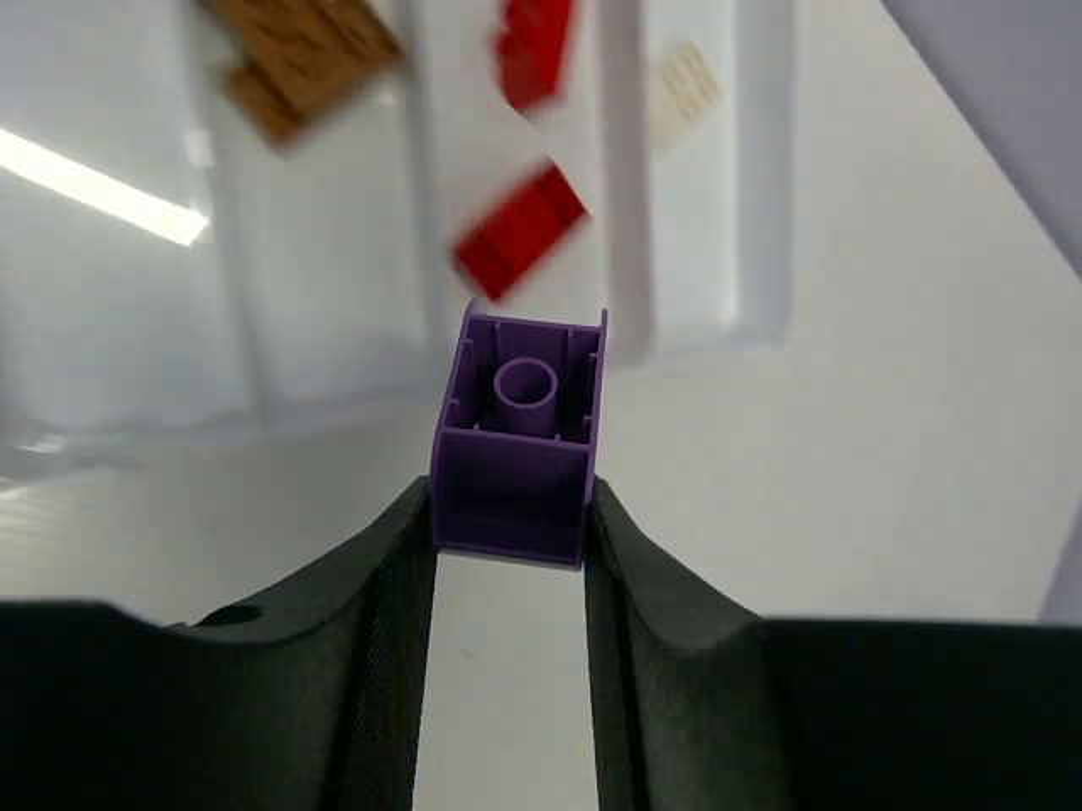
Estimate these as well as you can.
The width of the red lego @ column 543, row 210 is 1.1 inches.
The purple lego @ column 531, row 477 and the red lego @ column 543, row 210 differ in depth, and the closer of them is the purple lego.
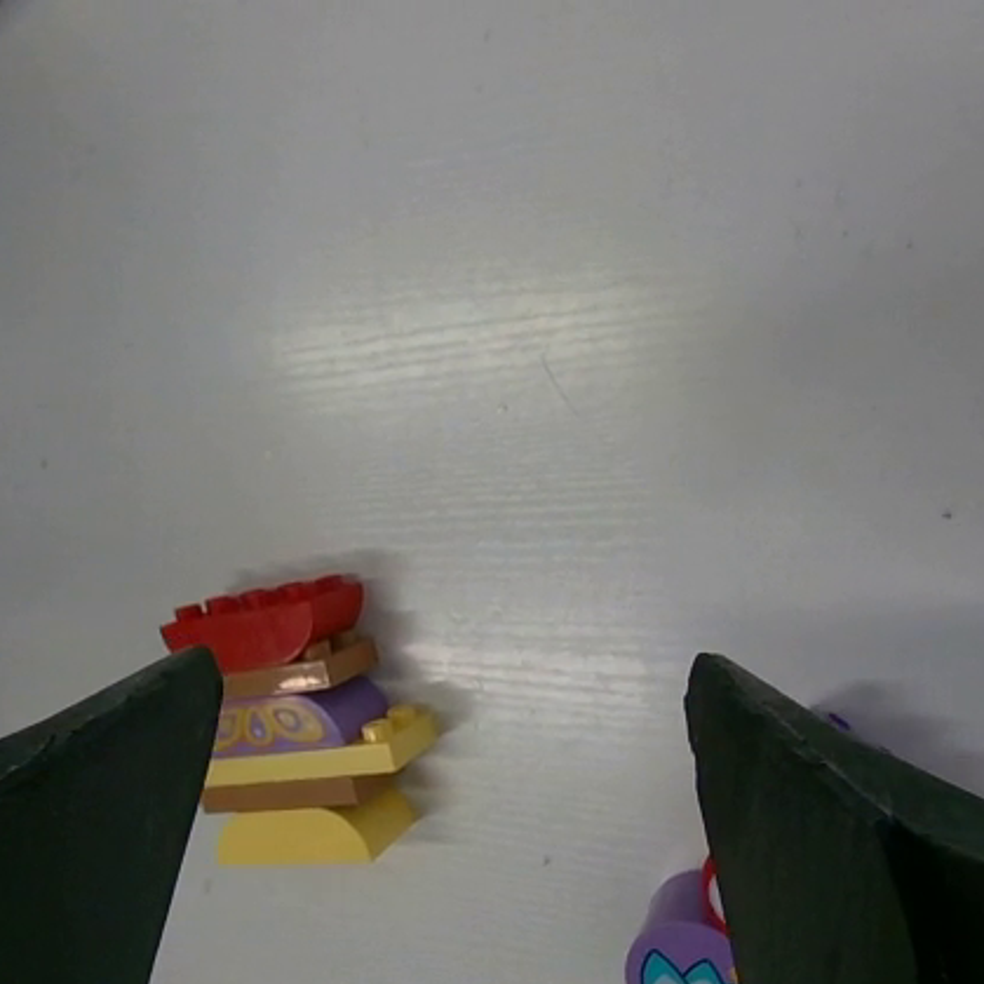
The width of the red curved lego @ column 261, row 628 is 1.0 inches.
